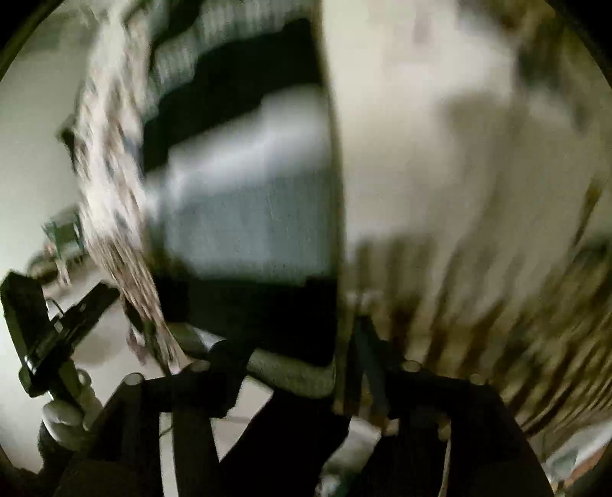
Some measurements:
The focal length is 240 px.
Query: Tell me how far into the scene the point at (242, 289) sits, measured from the camera. [m] Round it. Answer in JSON.
Result: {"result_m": 0.21}
Query: What's the camera's distance to the point at (164, 107), in m? Round it. Answer in JSON.
Result: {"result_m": 0.20}
Query: Estimate how far the point at (164, 107) lies from the point at (310, 260) in the physical scene. [m] Round it. Answer in JSON.
Result: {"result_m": 0.25}
Query: How much distance separates the camera from the point at (290, 204), in m? Round it. Answer in JSON.
Result: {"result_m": 0.16}
Query: Give me the depth of the point at (259, 226). [m] Round it. Answer in JSON.
Result: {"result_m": 0.18}
Query: Compare the point at (257, 306) with the point at (310, 260): which one is closer to the camera? Answer in JSON.
Result: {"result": "point at (310, 260)"}
Query: Camera distance of the point at (322, 366), in m? Round it. Answer in JSON.
Result: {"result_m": 0.19}
